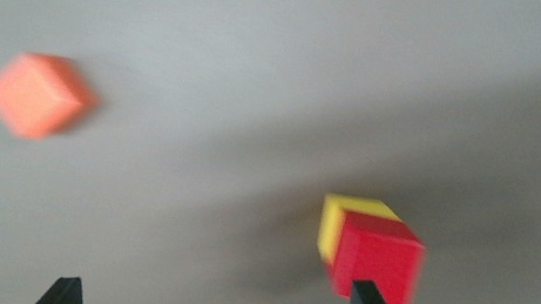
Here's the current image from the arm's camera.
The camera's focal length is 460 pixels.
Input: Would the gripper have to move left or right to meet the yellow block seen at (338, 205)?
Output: right
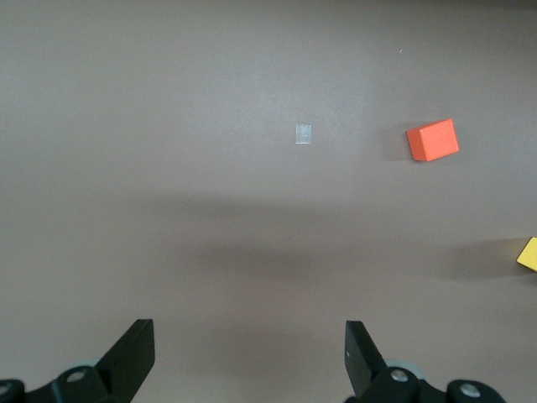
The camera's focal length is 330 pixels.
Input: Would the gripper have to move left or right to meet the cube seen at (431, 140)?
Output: right
